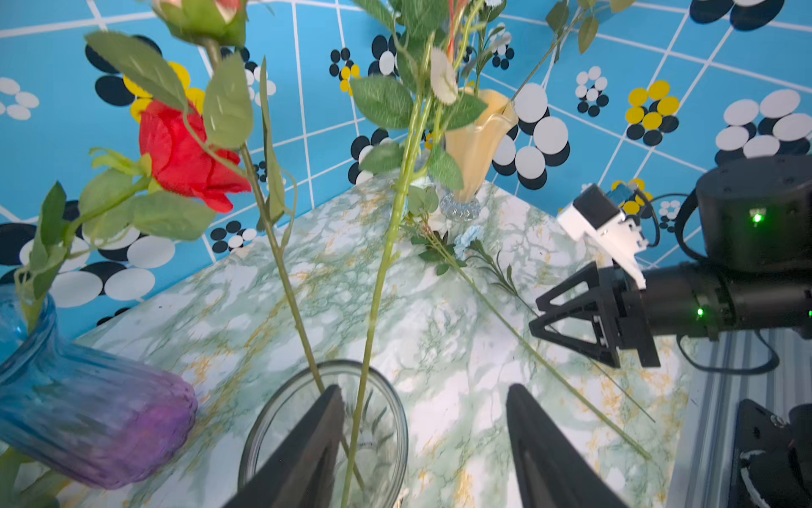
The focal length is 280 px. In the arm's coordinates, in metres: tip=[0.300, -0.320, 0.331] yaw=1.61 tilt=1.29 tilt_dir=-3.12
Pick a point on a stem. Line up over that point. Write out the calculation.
Stem: pixel (449, 260)
Going straight down, the gripper lands: below the picture
Gap right in the picture: about 0.073 m
Gap up in the picture: about 0.323 m
Picture right, in the arm's axes = (cos(yaw), sin(yaw)) = (cos(1.61), sin(1.61)) = (-0.039, 0.999)
Picture up, in the arm's axes = (-sin(yaw), cos(yaw)) = (-0.999, -0.039)
Move = gap right * picture right + gap up * picture up = 0.073 * (-0.039, 0.999) + 0.323 * (-0.999, -0.039) = (-0.326, 0.060) m
Target = tip + move = (0.300, -0.320) + (-0.326, 0.060) = (-0.026, -0.260) m
Distance to move = sqrt((-0.326)^2 + 0.060^2) = 0.331 m
Lined up before the move (within 0.02 m)? 0.331 >= 0.02, so no
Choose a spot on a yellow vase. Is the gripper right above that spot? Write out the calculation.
Yellow vase: pixel (472, 143)
Going straight down, the gripper lands: below the picture
Gap right in the picture: about 0.096 m
Gap up in the picture: about 0.415 m
Picture right, in the arm's axes = (cos(yaw), sin(yaw)) = (cos(1.61), sin(1.61)) = (-0.039, 0.999)
Picture up, in the arm's axes = (-sin(yaw), cos(yaw)) = (-0.999, -0.039)
Move = gap right * picture right + gap up * picture up = 0.096 * (-0.039, 0.999) + 0.415 * (-0.999, -0.039) = (-0.418, 0.080) m
Target = tip + move = (0.300, -0.320) + (-0.418, 0.080) = (-0.118, -0.240) m
Distance to move = sqrt((-0.418)^2 + 0.080^2) = 0.426 m
Lined up (within 0.02 m)? 0.426 >= 0.02, so no
